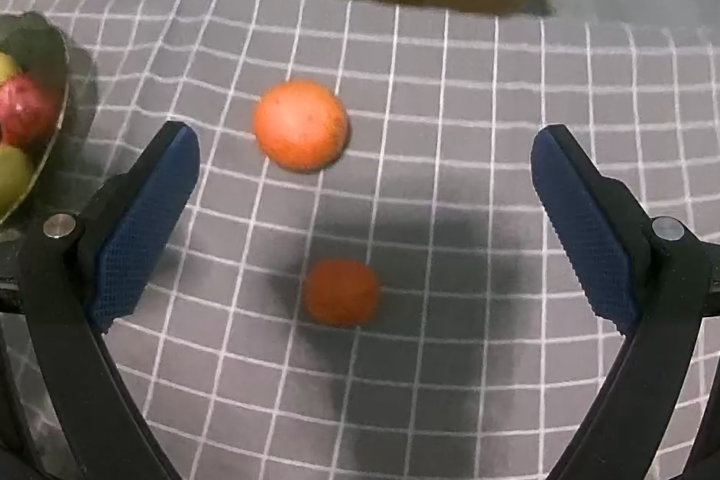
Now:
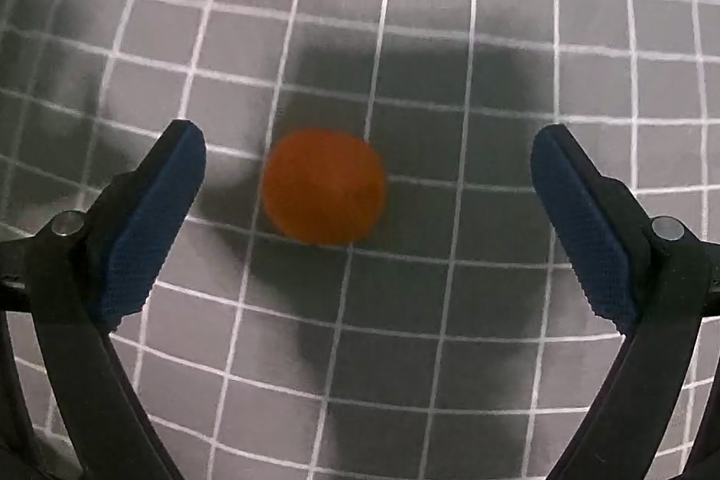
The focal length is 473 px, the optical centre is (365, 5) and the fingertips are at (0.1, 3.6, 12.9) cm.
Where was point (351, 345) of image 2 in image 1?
[356, 390]
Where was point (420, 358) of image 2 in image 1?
[401, 399]
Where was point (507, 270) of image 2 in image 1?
[460, 345]
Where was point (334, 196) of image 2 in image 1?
[349, 296]
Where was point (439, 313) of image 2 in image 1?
[413, 371]
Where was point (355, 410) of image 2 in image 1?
[359, 431]
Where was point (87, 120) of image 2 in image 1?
[177, 250]
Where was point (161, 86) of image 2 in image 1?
[231, 230]
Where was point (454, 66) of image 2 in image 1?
[422, 221]
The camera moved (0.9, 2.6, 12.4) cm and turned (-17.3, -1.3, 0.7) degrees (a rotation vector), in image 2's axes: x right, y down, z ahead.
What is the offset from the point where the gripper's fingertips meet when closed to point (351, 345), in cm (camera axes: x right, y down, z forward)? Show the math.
In image 1: (356, 390)
Lens distortion: too large to triangulate
Depth by eye ≈ 14.9 cm
Right of the camera ≈ -0.6 cm
Down from the camera ≈ 13.2 cm
Offset = (right, down, depth) - fingertips = (-0.6, 13.2, 14.9) - (0.1, 3.6, 12.9) = (-0.7, 9.6, 2.0) cm
Between the fingers? no
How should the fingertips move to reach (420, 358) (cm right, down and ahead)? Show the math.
In image 1: (401, 399)
Lens distortion: too large to triangulate
Depth by eye ≈ 14.5 cm
Right of the camera ≈ 2.1 cm
Down from the camera ≈ 13.7 cm
Offset = (right, down, depth) - fingertips = (2.1, 13.7, 14.5) - (0.1, 3.6, 12.9) = (2.0, 10.1, 1.6) cm
Between the fingers? no
